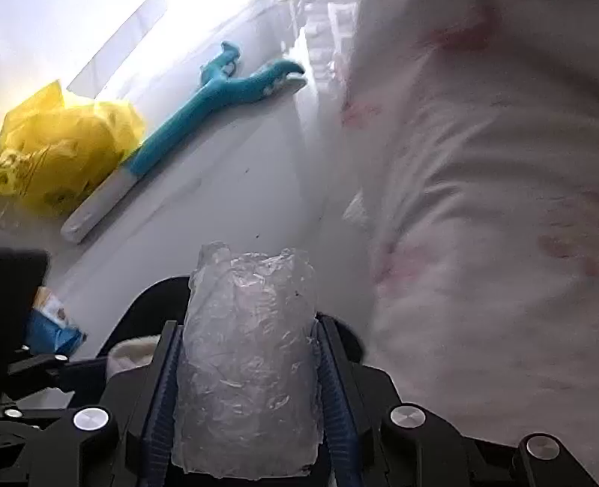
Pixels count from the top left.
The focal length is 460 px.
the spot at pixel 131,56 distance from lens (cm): 124.7
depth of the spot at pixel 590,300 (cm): 15.9
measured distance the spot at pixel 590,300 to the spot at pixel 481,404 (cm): 6.2
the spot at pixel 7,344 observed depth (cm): 13.8
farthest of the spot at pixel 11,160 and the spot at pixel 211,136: spot at pixel 211,136
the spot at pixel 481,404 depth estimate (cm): 15.0
